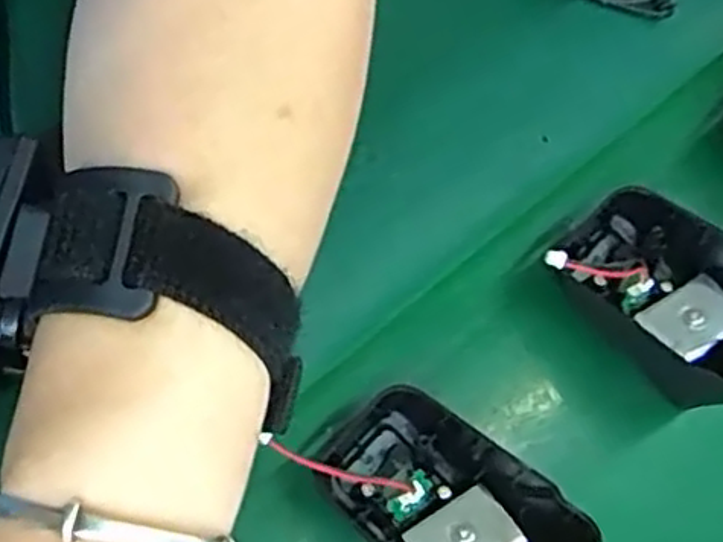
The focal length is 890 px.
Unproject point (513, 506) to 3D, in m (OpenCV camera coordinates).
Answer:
(0.042, 0.066, 0.255)

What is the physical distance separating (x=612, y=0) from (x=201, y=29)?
0.599 feet

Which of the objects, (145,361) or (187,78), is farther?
(187,78)

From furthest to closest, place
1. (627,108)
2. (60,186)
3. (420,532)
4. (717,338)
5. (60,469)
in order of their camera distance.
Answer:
(627,108), (717,338), (420,532), (60,186), (60,469)

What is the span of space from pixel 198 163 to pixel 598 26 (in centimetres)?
19.1

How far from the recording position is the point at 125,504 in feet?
0.570

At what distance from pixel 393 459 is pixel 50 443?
11.8 cm

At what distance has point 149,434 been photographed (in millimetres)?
179

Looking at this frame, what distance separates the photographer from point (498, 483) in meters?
0.258

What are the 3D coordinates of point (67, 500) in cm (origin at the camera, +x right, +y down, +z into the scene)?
(-5.9, 4.6, 17.1)

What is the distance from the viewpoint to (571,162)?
1.033 ft

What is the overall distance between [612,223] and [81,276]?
18.5cm

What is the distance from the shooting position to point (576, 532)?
0.799 feet

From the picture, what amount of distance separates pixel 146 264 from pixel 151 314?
11mm

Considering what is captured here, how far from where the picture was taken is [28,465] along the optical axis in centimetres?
17.6

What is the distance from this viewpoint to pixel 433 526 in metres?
0.251

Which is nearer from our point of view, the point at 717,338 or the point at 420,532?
the point at 420,532

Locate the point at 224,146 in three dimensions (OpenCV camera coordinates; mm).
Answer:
(-31, -28, 202)

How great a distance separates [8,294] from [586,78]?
213 millimetres

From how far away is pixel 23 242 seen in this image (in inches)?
8.42

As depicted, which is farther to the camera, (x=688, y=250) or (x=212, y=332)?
(x=688, y=250)

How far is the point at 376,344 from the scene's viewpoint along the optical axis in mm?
292

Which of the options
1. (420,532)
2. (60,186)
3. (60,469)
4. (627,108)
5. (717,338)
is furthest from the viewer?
(627,108)
